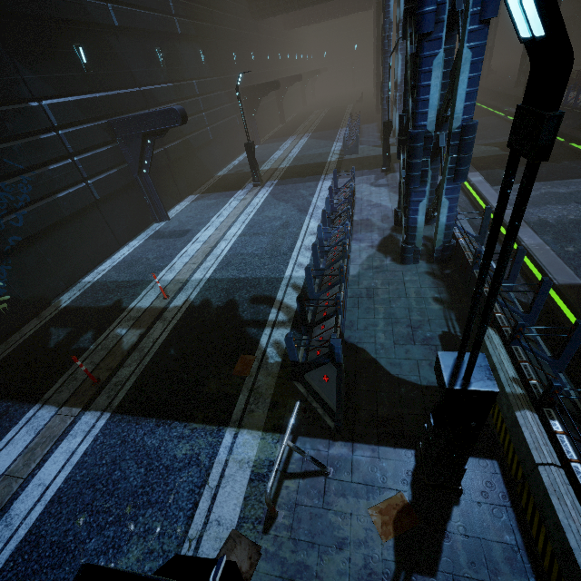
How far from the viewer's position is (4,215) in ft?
30.9

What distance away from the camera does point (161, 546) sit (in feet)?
14.2

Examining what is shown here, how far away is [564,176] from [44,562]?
72.8 feet

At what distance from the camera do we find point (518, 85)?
30.0 meters

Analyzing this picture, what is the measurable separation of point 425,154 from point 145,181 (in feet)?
43.3

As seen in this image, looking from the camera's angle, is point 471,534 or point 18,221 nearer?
point 471,534

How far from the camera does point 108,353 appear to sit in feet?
26.3

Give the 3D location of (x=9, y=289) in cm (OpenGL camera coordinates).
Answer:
(-923, 4, -954)

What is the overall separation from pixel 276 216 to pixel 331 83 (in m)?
69.7

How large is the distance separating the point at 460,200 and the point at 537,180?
4541mm

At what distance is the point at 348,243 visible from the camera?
900 centimetres

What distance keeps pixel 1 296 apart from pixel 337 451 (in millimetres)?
11283

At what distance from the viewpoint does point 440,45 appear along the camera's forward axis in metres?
5.72

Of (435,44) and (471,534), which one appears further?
(435,44)

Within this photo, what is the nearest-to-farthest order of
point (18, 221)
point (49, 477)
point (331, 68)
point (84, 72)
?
1. point (49, 477)
2. point (18, 221)
3. point (84, 72)
4. point (331, 68)

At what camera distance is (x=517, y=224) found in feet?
6.19

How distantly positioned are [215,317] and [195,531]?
5.01 meters

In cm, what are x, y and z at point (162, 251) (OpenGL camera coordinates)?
(-562, 169, -1271)

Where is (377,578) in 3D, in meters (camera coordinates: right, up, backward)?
(1.10, -3.65, -3.67)

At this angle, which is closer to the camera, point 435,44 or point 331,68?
point 435,44

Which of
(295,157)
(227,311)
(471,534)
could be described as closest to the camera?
(471,534)

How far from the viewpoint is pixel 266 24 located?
111 feet

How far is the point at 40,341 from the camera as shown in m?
8.94
